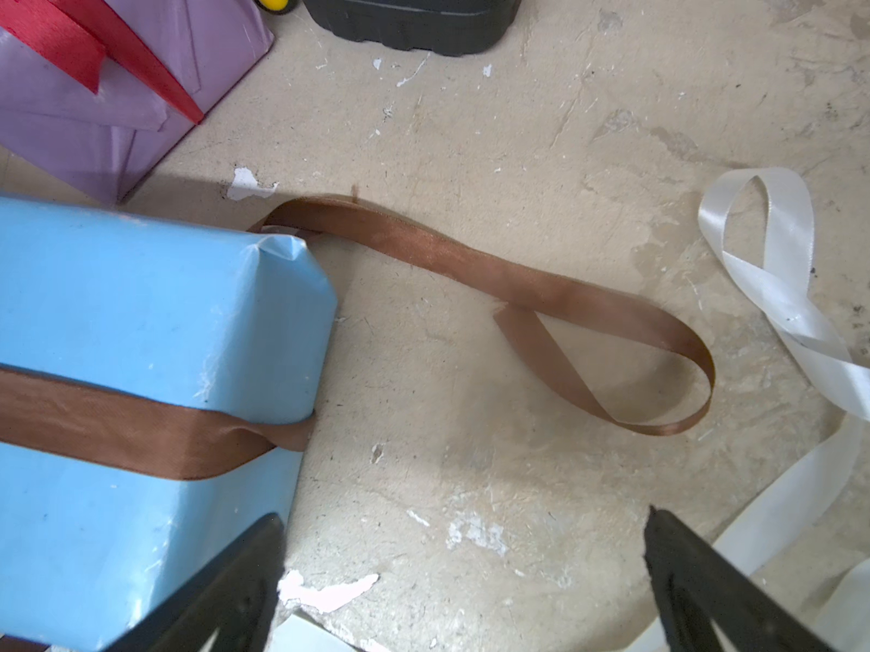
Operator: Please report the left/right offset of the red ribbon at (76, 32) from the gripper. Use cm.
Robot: Looks like 17.4 centimetres left.
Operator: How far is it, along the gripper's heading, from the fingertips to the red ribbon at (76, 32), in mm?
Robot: 136 millimetres in the pointing direction.
